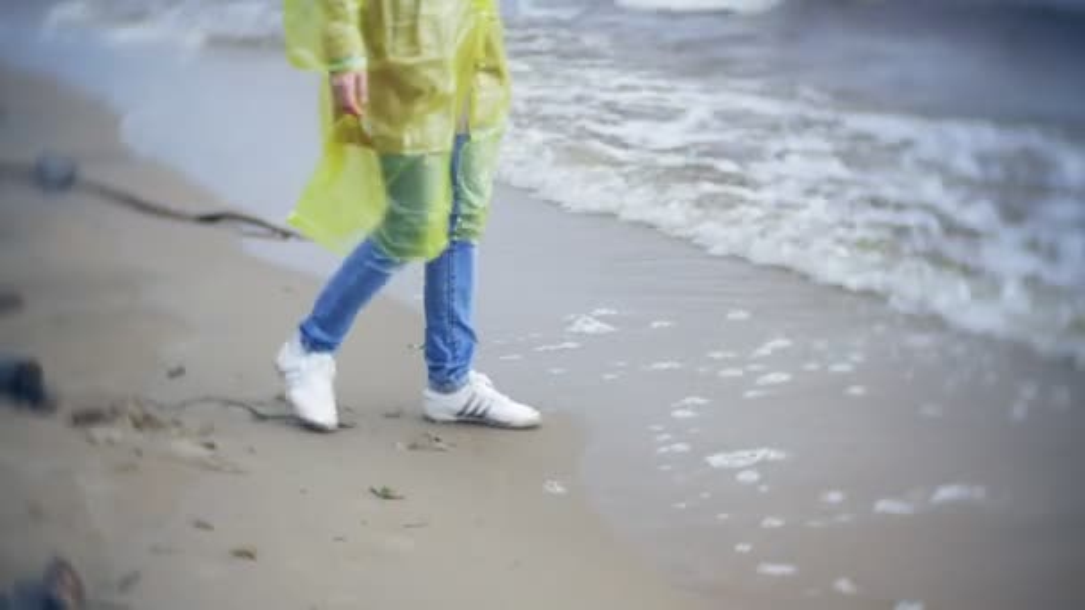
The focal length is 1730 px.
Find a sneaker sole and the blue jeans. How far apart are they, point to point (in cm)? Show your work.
Sneaker sole: pixel (479, 423), depth: about 386.7 cm
Blue jeans: pixel (438, 300), depth: about 377.3 cm
Offset across the image: about 28.8 cm
Depth offset = 386.7 - 377.3 = 9.4 cm
Straight-line distance = sqrt(offset across the image^2 + depth offset^2) = sqrt(28.8^2 + 9.4^2) = 30.3 cm
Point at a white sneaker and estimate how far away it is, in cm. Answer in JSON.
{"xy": [479, 405], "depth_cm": 383.9}
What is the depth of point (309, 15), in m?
3.44
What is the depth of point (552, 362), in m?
4.16
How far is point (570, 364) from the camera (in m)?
4.15
